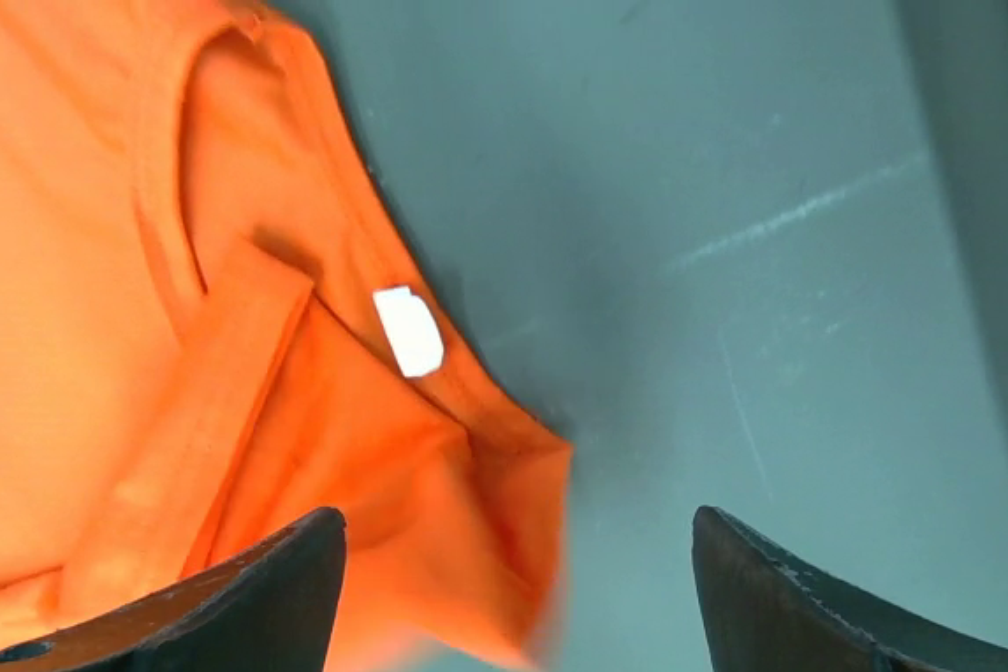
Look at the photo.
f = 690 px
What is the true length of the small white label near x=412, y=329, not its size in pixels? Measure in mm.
27
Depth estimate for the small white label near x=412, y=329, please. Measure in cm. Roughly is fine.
21
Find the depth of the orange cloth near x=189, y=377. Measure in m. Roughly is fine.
0.21
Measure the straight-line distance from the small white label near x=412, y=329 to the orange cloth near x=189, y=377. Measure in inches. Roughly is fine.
3
